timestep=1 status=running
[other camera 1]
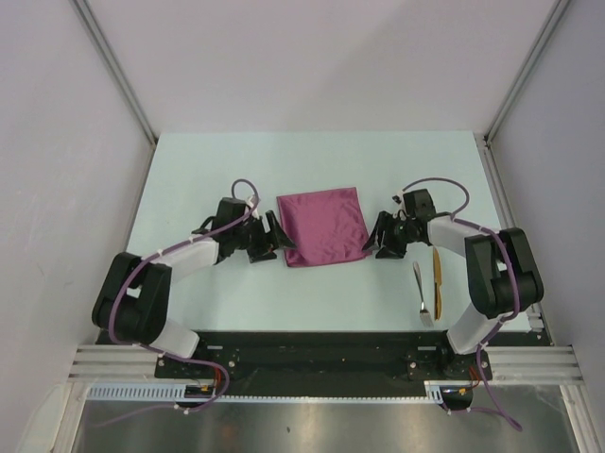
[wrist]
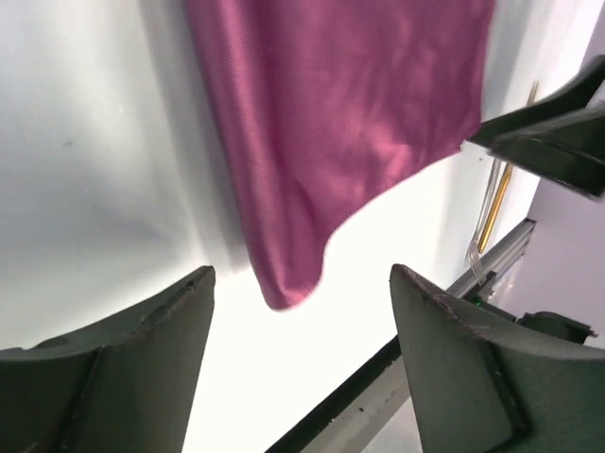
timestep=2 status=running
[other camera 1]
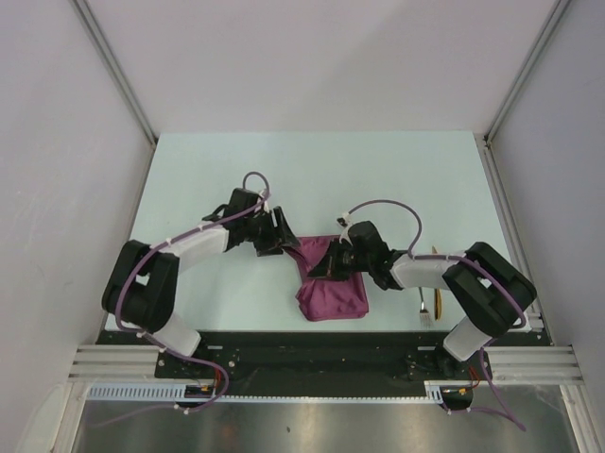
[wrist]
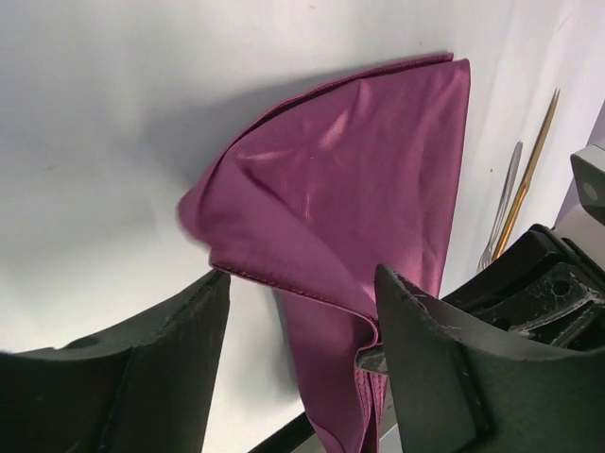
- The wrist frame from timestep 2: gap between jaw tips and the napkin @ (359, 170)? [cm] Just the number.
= 10.0
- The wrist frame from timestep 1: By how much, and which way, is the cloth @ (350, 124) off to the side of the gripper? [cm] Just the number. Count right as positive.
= +2.7
